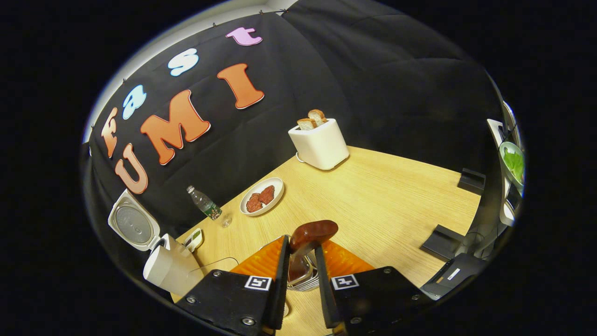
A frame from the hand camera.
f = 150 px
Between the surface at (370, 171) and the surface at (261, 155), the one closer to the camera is the surface at (370, 171).
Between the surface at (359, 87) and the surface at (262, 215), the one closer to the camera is the surface at (262, 215).
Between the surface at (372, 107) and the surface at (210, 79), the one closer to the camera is the surface at (210, 79).
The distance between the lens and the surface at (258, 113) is 68.6 centimeters.
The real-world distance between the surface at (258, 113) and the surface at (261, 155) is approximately 24.4 centimeters.
